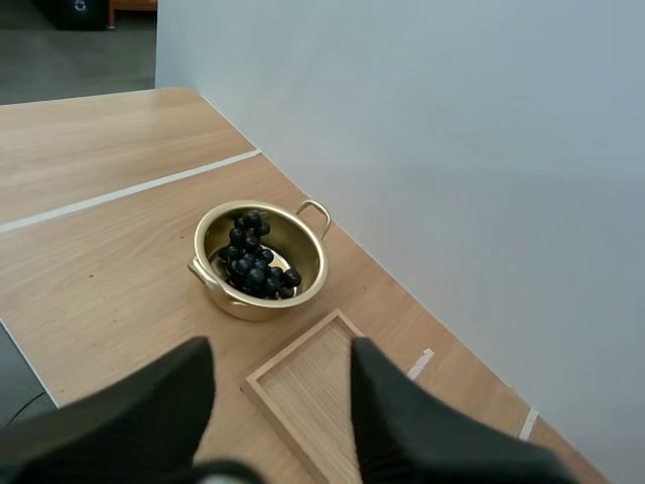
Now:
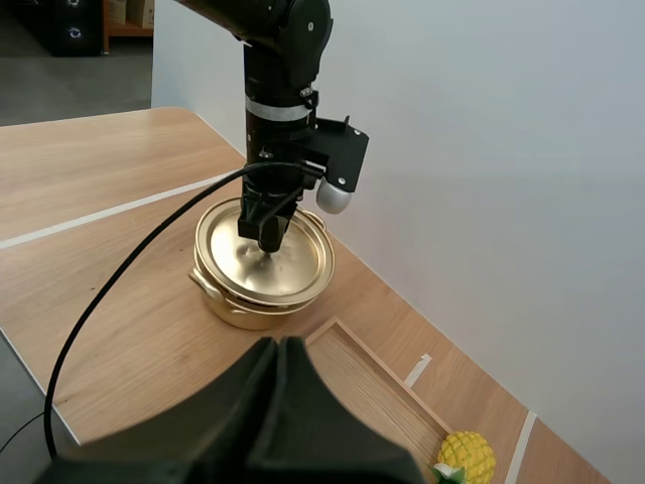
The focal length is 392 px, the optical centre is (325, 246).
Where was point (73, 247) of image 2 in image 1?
[72, 233]
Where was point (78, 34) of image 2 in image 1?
[83, 7]
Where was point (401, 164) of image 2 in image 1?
[410, 155]
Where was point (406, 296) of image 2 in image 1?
[410, 289]
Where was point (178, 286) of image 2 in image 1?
[178, 275]
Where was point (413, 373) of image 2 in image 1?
[415, 368]
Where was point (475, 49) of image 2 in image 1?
[493, 36]
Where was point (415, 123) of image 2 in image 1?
[426, 112]
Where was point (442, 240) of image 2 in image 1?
[450, 234]
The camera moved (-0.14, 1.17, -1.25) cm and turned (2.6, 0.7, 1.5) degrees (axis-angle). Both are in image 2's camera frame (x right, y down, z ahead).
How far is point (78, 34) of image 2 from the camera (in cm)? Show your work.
Same point in image 1: (83, 7)
Lens distortion: small
Corrected for the turn = (83, 7) rotated by (-2.6, -0.7, -1.5) degrees = (77, 35)
Shift in x = 77 - 78 = -1 px, too small to triangulate
Depth ≈ 186.6 cm
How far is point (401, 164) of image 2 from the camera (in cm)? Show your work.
Same point in image 1: (410, 155)
Lens distortion: small
Corrected for the turn = (410, 155) rotated by (-2.6, -0.7, -1.5) degrees = (402, 172)
Shift in y = 172 - 164 = 8 px, too small to triangulate
Depth ≈ 55.0 cm
